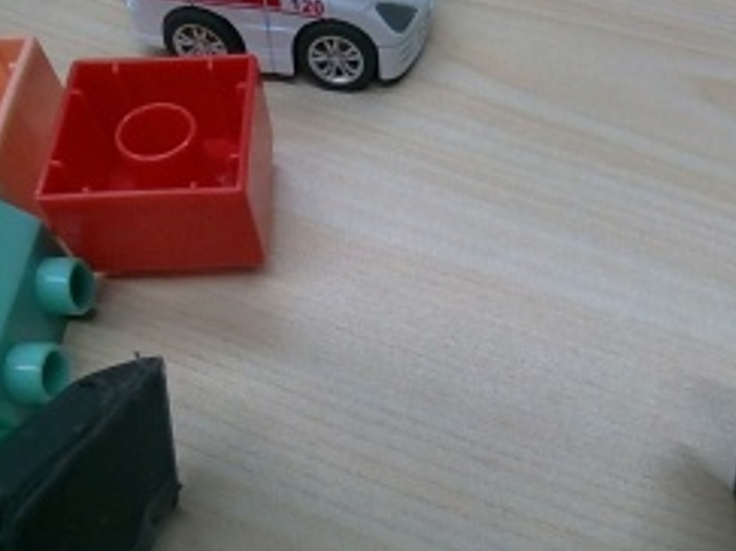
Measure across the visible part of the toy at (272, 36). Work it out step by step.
Actual size: about 6.0 cm
Edge pixels: (143, 36), (425, 36)
Size in the image = 425 - 143 = 282 px
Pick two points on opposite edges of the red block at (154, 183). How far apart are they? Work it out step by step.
Actual size: about 3.6 cm
Edge pixels: (151, 58), (157, 270)
Size in the image = sqrt((157 - 151)^2 + (270 - 58)^2) = 212 px
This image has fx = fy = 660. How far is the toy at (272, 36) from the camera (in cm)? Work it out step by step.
Depth = focal length * actual size / size in the image = 660 * 6.0 / 282 = 14.0 cm
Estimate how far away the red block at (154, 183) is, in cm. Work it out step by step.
Depth = focal length * actual size / size in the image = 660 * 3.6 / 212 = 11.2 cm
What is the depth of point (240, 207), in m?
0.101
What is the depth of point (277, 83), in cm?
14.3
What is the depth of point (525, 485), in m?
0.101
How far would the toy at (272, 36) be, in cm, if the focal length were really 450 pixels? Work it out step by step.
Depth = focal length * actual size / size in the image = 450 * 6.0 / 282 = 9.6 cm
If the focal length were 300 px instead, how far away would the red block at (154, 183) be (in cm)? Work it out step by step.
Depth = focal length * actual size / size in the image = 300 * 3.6 / 212 = 5.1 cm
